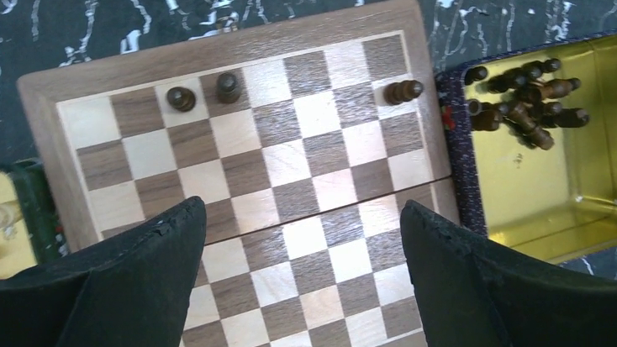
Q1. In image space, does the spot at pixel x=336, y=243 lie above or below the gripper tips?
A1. below

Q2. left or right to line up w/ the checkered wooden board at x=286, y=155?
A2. left

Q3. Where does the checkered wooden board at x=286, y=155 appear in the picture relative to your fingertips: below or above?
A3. above

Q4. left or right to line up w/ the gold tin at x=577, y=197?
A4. right

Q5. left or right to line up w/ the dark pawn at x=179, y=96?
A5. left

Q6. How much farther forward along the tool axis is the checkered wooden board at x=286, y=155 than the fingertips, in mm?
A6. 95 mm

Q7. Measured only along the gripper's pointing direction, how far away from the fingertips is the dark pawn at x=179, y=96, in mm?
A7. 86 mm

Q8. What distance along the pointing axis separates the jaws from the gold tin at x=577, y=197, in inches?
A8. 4.4 in

